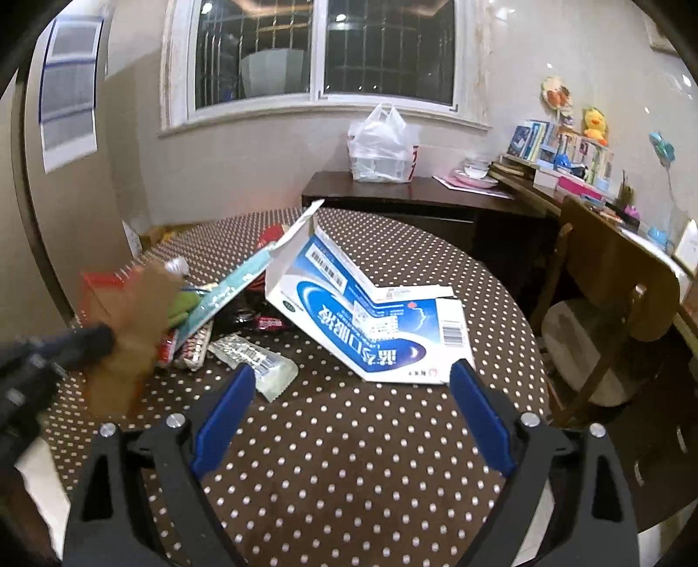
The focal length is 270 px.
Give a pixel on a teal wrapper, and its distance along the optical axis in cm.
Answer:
[231,293], 20.5 cm

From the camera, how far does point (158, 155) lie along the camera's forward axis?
3.227 ft

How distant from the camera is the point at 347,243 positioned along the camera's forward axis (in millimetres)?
360

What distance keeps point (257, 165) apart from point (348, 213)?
85.7 centimetres

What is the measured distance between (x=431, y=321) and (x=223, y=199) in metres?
1.254

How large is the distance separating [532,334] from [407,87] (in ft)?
4.046

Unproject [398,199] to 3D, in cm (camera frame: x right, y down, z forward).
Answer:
(15.0, -29.1, 79.2)

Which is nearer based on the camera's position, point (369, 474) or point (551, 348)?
point (369, 474)

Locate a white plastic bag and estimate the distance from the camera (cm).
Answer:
(384, 145), 85.5 cm

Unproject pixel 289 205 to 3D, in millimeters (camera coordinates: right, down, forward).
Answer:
(-281, -409, 1188)

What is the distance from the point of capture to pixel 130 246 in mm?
981

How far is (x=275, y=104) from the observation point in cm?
99.3

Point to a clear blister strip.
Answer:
(257, 361)

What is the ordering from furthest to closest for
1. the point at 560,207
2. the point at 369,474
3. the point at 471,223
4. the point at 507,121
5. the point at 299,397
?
the point at 507,121, the point at 471,223, the point at 560,207, the point at 299,397, the point at 369,474

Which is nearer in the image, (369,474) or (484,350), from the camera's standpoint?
(369,474)

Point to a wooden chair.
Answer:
(610, 305)

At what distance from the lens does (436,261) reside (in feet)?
1.073

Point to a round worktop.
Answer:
(350, 457)

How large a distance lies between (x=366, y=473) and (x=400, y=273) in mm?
219

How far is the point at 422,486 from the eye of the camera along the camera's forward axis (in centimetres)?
12.1

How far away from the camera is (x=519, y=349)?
0.676 ft

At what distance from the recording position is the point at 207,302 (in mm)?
210

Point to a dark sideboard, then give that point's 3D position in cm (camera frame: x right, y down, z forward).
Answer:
[391, 196], at (13.3, -30.3, 80.4)
